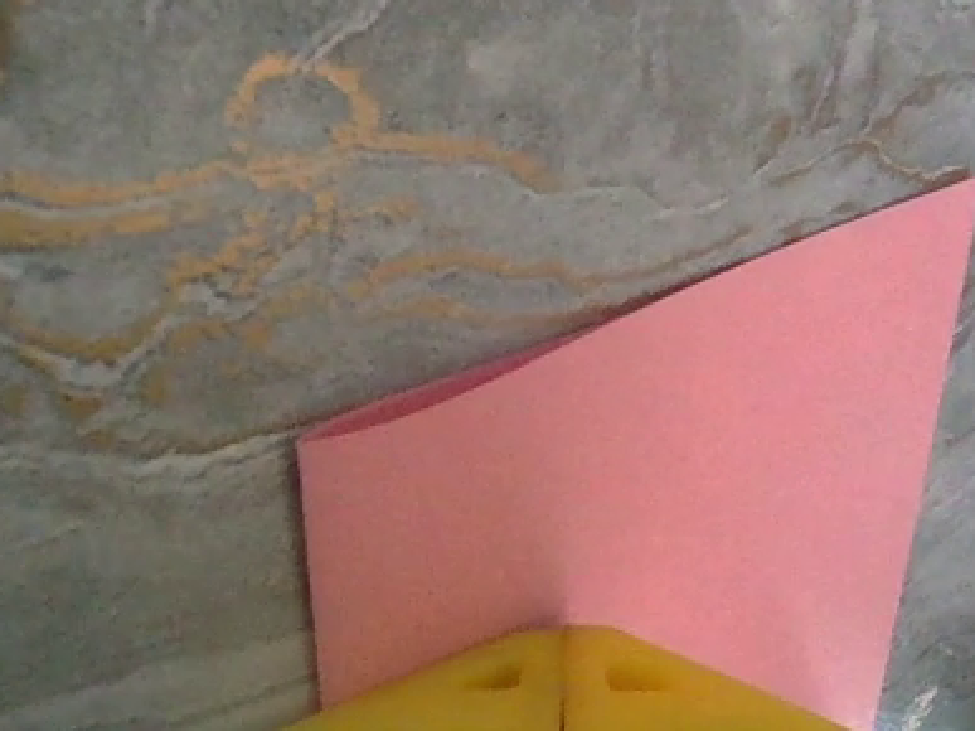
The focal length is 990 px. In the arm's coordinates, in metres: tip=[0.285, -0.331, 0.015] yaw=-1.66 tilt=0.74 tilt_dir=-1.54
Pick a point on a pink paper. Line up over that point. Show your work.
Pink paper: pixel (694, 475)
Spot straight below the gripper: (545, 678)
Offset right in the picture ≈ 0.020 m
Offset up in the picture ≈ 0.014 m
Picture right, in the arm's axes = (cos(yaw), sin(yaw)) = (cos(-1.66), sin(-1.66)) = (-0.089, -0.996)
Picture up, in the arm's axes = (-sin(yaw), cos(yaw)) = (0.996, -0.089)
Move = offset right · picture right + offset up · picture up = 0.020 · (-0.089, -0.996) + 0.014 · (0.996, -0.089) = (0.012, -0.021) m
Goal = tip + move = (0.285, -0.331) + (0.012, -0.021) = (0.297, -0.352) m
Length of the move = √(0.012² + (-0.021)²) = 0.024 m
Lined up before the move (within 0.02 m)? 0.024 ≥ 0.02, so no
